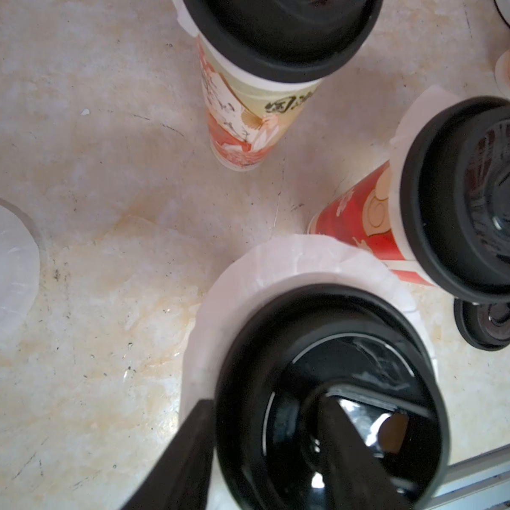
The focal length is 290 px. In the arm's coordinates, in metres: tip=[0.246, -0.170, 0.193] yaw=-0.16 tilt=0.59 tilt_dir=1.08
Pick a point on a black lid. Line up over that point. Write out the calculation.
Black lid: at (290, 41)
Where the gripper would land: (265, 413)
Gap right in the image ≈ 0.011 m
Gap up in the image ≈ 0.126 m
Image right, in the arm's axes = (cos(yaw), sin(yaw)) = (cos(-0.16), sin(-0.16)) = (0.987, -0.159)
Image up, in the arm's axes = (-sin(yaw), cos(yaw)) = (0.159, 0.987)
Move = gap right · image right + gap up · image up = 0.011 · (0.987, -0.159) + 0.126 · (0.159, 0.987) = (0.031, 0.123) m
Goal = tip + move = (0.246, -0.170) + (0.031, 0.123) = (0.277, -0.047) m
Distance to move = √(0.031² + 0.123²) = 0.127 m
Lined up to begin with (within 0.02 m)? 0.127 ≥ 0.02, so no
